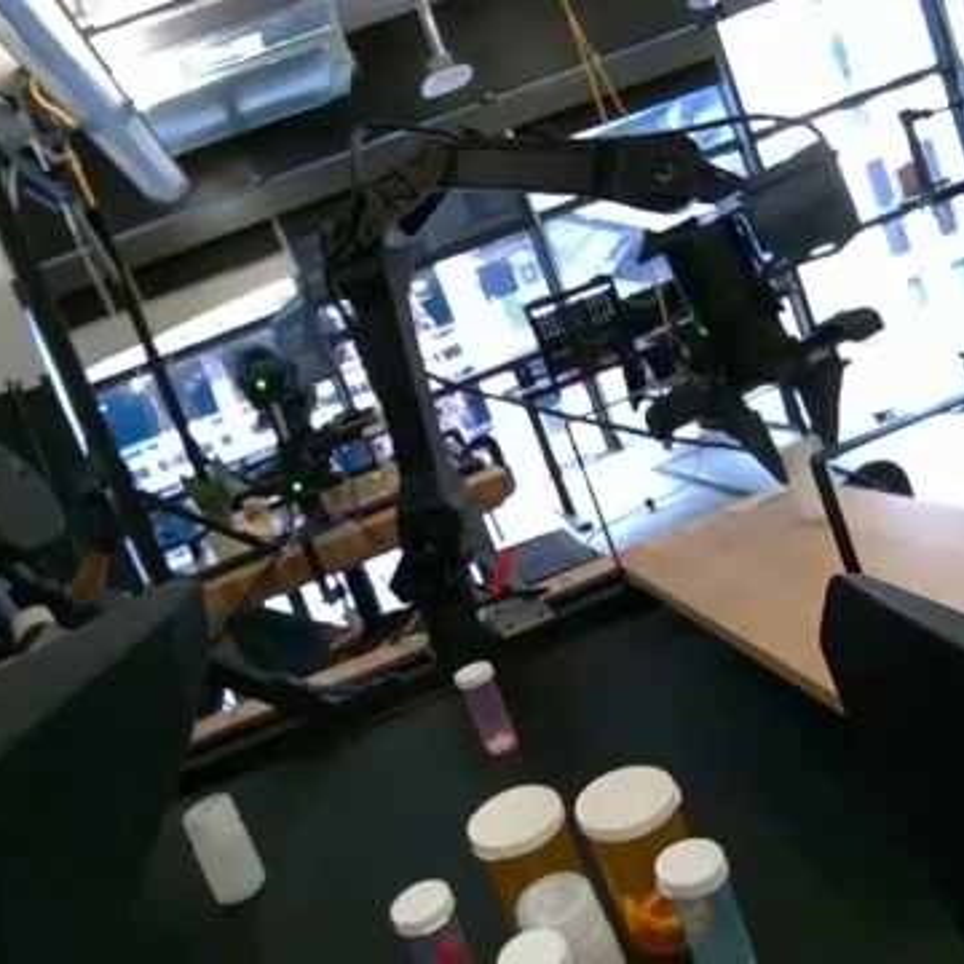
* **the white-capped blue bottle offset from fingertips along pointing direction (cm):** 15.2
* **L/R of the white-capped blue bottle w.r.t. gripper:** right
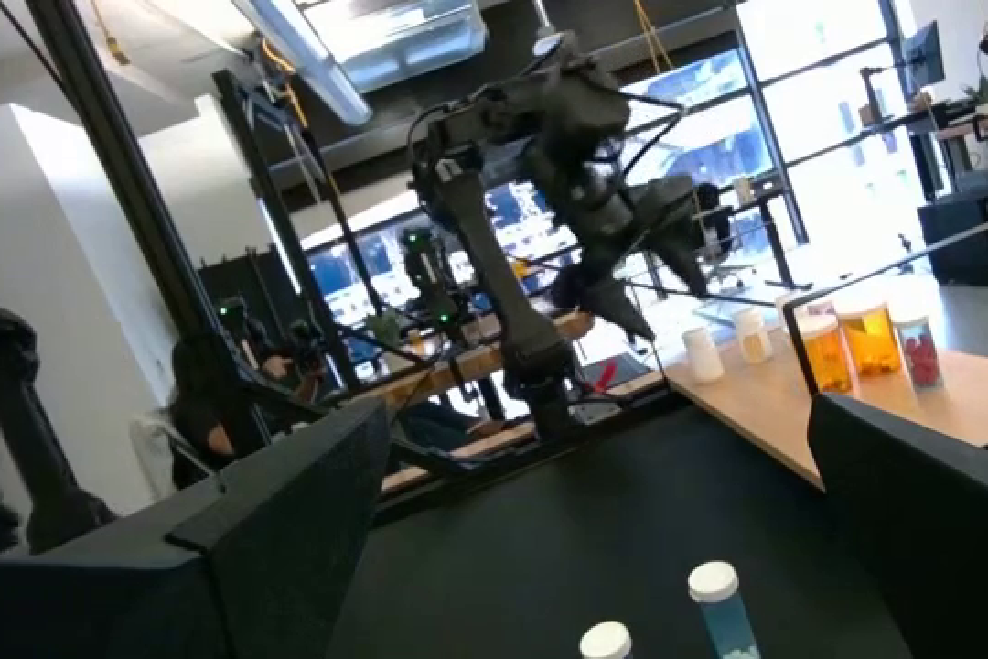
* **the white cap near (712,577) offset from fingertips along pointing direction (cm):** 16.3
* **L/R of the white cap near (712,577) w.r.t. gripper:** right
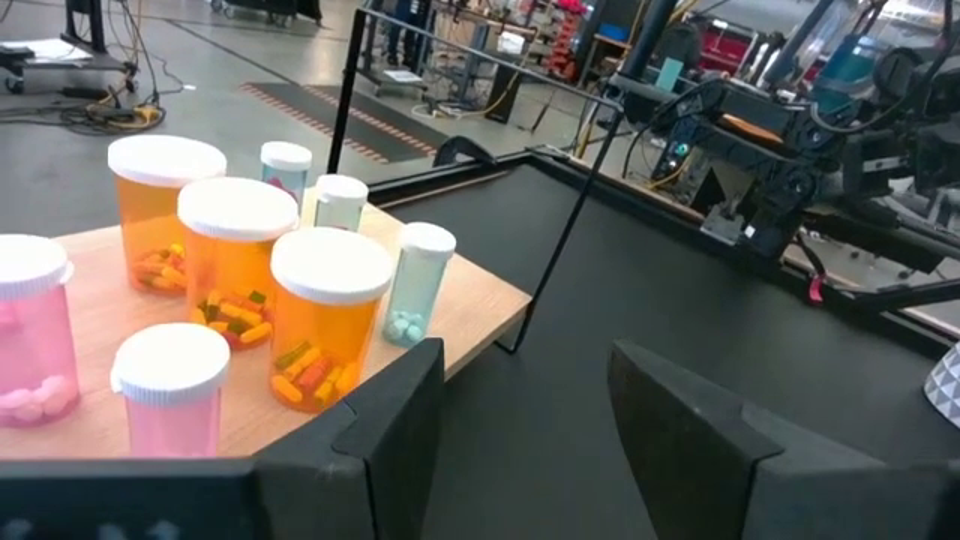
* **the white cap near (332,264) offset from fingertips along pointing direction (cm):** 7.9
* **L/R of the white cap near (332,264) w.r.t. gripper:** left
